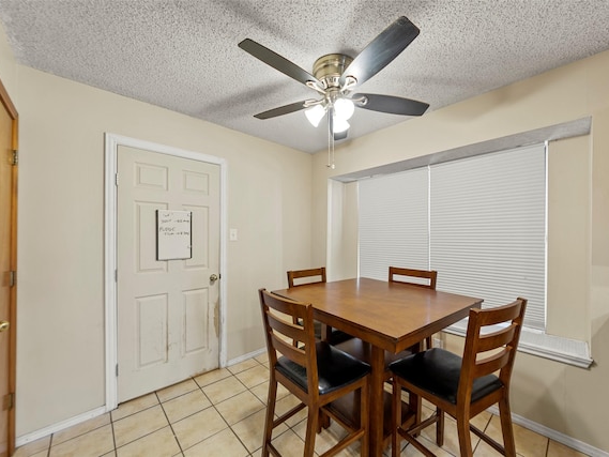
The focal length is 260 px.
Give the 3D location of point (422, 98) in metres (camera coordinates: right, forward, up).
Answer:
(0.93, 2.03, 1.02)

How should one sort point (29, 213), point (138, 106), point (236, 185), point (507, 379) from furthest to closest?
point (236, 185), point (138, 106), point (29, 213), point (507, 379)

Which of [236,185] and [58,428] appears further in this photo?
[236,185]

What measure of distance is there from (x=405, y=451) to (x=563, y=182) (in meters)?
2.09

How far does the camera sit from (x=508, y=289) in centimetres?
207

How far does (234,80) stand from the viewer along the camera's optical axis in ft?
6.02

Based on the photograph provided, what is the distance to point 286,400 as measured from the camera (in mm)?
2094

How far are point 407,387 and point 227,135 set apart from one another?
2570mm

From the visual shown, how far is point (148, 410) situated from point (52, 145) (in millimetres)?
2008

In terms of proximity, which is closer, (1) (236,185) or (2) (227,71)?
(2) (227,71)

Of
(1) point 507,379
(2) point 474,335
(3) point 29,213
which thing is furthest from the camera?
(3) point 29,213

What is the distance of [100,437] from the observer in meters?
1.75

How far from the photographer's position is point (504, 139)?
6.24ft

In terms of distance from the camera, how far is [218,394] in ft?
7.20

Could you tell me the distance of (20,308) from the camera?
1677 mm

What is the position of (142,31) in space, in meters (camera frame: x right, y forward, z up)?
(-0.85, 1.40, 1.04)

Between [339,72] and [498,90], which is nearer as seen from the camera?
[339,72]

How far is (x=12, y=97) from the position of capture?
5.23 ft

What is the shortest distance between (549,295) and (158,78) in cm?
319

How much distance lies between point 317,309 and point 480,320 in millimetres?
774

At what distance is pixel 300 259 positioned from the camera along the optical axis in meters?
3.33

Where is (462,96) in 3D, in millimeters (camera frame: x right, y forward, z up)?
(1230, 1996, 1020)

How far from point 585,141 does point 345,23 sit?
1803mm
